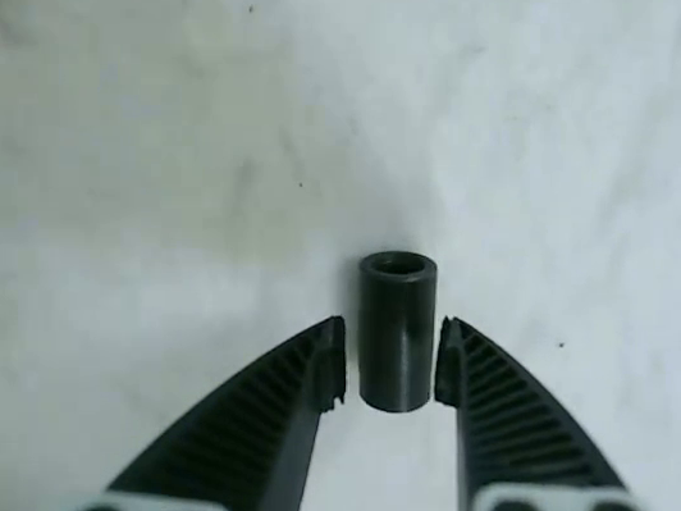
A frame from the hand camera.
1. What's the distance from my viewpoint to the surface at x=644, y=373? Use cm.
About 15.7 cm
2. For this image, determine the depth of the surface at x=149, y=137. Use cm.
About 13.7 cm
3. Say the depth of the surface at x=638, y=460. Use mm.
About 166 mm
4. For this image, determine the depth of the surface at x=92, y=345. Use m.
About 0.156 m
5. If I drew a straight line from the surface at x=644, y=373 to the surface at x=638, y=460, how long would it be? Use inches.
About 1.2 in
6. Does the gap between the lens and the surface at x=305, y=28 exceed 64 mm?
Yes
